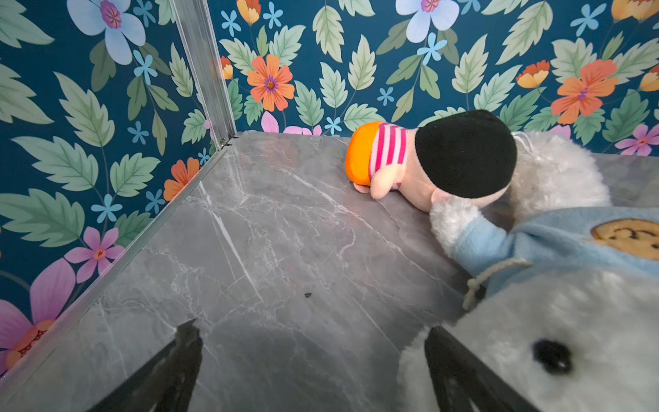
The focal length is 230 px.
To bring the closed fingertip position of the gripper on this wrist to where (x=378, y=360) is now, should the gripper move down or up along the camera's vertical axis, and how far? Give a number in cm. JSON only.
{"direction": "down", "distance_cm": 5.1}

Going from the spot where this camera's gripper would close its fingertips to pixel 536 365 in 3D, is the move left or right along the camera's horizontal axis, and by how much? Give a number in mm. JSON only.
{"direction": "right", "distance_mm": 82}

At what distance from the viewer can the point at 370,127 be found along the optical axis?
273 mm

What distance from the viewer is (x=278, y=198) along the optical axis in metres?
0.29

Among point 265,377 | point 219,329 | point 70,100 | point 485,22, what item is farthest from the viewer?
point 485,22

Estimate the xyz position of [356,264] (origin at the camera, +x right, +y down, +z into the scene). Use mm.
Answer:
(36, 51, 221)

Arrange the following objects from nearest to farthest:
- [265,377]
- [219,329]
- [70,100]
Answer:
[265,377] → [219,329] → [70,100]

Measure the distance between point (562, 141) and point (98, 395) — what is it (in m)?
0.42

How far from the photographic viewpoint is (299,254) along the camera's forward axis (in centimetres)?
23.0

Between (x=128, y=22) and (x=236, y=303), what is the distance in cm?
34.1

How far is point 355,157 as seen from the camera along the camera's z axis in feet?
0.90

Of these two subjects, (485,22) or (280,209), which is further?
(485,22)

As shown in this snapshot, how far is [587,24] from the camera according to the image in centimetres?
30.8

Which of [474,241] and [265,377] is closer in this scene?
[265,377]

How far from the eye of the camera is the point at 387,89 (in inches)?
15.56

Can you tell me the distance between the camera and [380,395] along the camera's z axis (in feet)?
0.49

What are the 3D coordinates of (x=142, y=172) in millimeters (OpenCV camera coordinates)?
(-239, -44, 314)

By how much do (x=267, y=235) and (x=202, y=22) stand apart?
0.36 meters

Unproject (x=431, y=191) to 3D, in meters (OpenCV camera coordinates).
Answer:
(0.112, -0.014, 0.228)

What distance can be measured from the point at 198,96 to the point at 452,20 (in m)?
0.42

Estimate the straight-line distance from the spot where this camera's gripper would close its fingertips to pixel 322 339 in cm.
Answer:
9.0

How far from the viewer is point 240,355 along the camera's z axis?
0.546 feet

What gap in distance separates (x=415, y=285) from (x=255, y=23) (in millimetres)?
424

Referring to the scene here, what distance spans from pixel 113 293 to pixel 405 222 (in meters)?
0.29

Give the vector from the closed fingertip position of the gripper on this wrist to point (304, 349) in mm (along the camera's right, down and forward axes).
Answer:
(-10, 47, 73)

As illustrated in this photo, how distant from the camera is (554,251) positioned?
136mm
